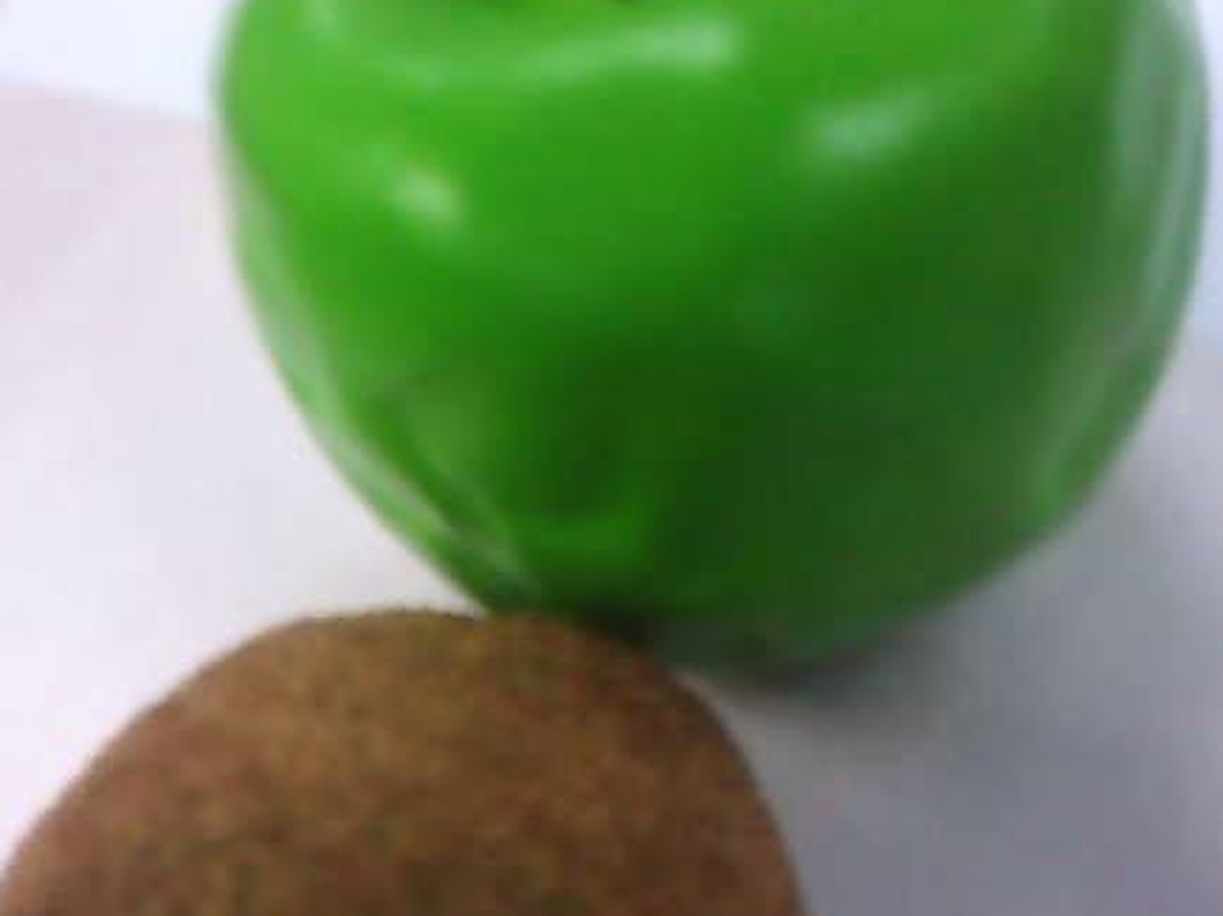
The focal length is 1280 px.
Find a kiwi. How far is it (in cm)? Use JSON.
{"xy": [373, 900], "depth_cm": 6.8}
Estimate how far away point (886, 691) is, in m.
0.130
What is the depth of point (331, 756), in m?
0.074
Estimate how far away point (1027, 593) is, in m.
0.131
